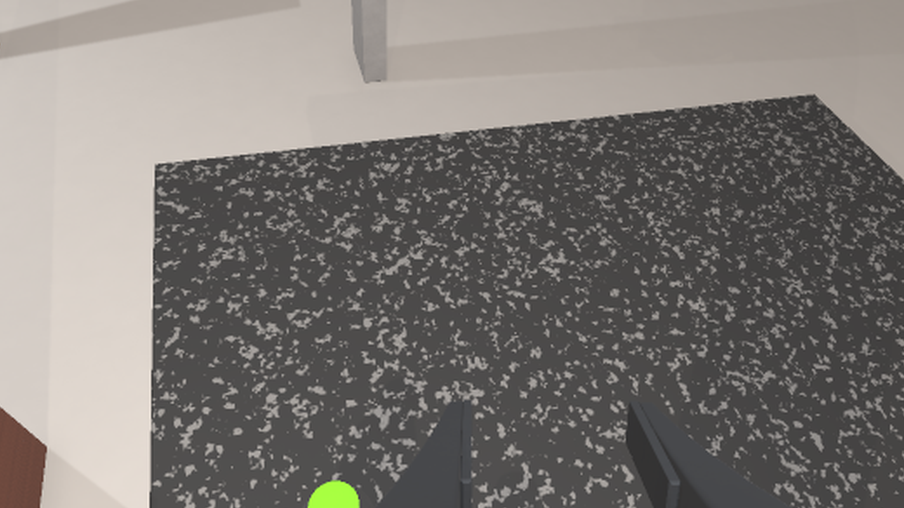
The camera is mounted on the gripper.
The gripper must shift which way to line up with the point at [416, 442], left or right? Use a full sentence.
With respect to the fingers, the point at [416, 442] is located on the left.
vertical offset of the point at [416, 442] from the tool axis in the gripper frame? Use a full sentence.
Viewed through the wrist-mounted camera, the point at [416, 442] is displaced vertically from the gripper's boresight by 8.6 inches down.
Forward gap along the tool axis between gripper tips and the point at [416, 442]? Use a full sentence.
The point at [416, 442] lies ahead of the gripper tips, along the gripper axis, by 12.7 inches.
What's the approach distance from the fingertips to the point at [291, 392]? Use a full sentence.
Along the gripper's pointing direction, the point at [291, 392] lies ahead of the fingertips by 13.7 inches.
